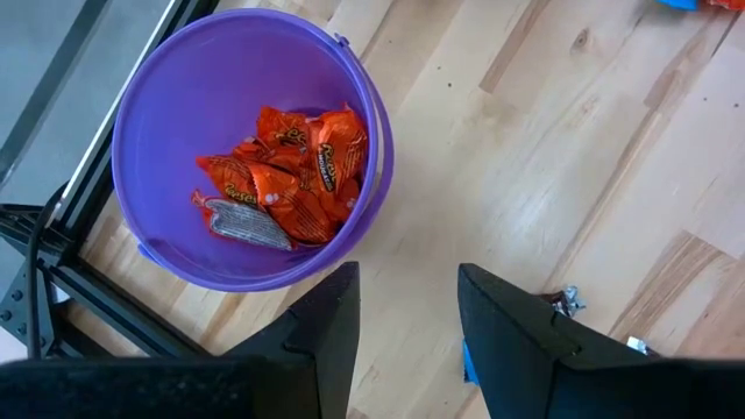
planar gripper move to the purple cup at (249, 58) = left: 9 centimeters; up: 7 centimeters
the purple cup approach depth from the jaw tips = 15 centimeters
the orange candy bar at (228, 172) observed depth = 26 centimeters
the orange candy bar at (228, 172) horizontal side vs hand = left
